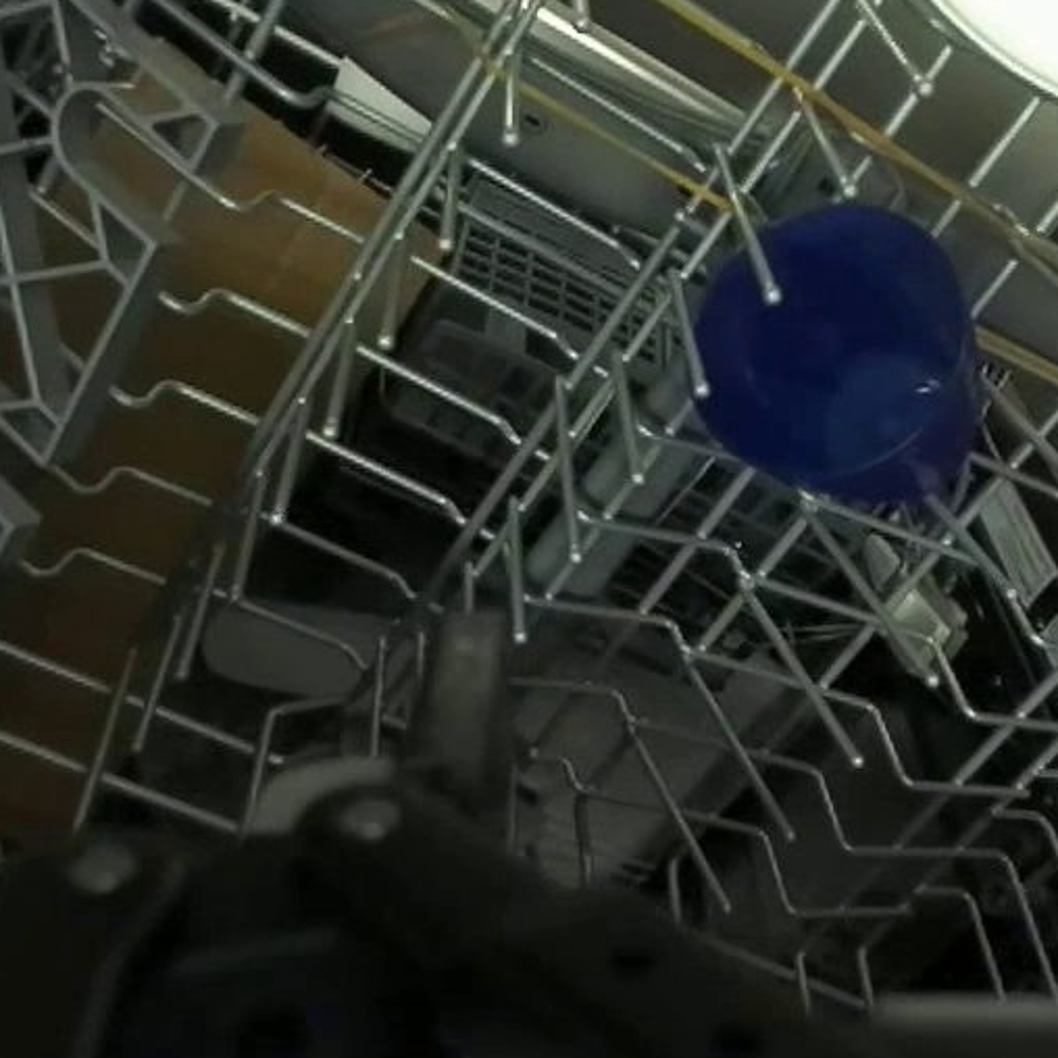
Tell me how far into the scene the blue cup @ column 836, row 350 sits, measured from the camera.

41.1 cm

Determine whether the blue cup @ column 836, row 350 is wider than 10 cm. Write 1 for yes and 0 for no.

0

